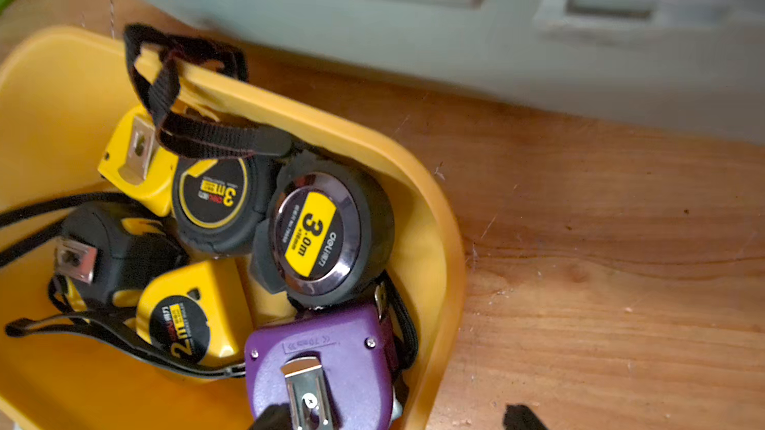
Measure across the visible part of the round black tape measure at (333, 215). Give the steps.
Physical span ≈ 6.2 cm
Edges: (300, 303), (352, 167)
Span in pixels = √((352 - 300)² + (303 - 167)²) = 146 px
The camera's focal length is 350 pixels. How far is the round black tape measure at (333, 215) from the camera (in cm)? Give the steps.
Distance = focal length × physical span / span in pixels = 350 × 6.2 / 146 = 14.9 cm
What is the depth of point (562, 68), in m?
0.10
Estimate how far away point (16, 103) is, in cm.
17.5
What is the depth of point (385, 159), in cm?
11.9
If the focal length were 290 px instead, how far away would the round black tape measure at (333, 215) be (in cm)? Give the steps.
Distance = focal length × physical span / span in pixels = 290 × 6.2 / 146 = 12.3 cm
